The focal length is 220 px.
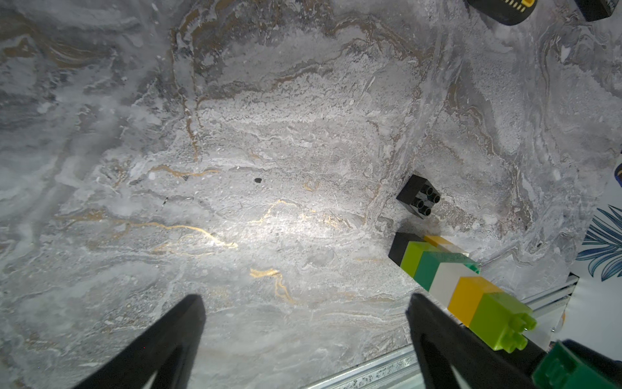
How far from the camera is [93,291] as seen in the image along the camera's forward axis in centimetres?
16.1

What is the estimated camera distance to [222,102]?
15.8 centimetres

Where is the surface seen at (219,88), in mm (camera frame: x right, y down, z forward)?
(-62, -64, 155)

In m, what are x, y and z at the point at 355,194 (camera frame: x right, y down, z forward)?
(0.050, 0.009, 0.223)

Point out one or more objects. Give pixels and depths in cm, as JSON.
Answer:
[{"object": "loose black brick", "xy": [418, 198], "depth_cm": 22.8}, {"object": "giraffe", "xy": [448, 279], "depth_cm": 19.9}]

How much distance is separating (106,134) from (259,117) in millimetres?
99

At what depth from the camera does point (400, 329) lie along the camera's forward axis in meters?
0.317

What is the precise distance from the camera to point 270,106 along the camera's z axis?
0.171 m

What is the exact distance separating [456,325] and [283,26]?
18.7 cm

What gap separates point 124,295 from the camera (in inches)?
6.70

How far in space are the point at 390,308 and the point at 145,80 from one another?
345mm

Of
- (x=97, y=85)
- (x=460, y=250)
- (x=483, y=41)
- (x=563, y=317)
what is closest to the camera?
(x=97, y=85)

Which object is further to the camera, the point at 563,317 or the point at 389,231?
the point at 563,317

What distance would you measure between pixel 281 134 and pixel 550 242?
1.791 ft

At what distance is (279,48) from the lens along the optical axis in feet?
0.531

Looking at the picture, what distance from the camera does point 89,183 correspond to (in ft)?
0.471

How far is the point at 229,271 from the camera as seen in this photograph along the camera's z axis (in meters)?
0.196

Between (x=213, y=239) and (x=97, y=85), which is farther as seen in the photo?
(x=213, y=239)
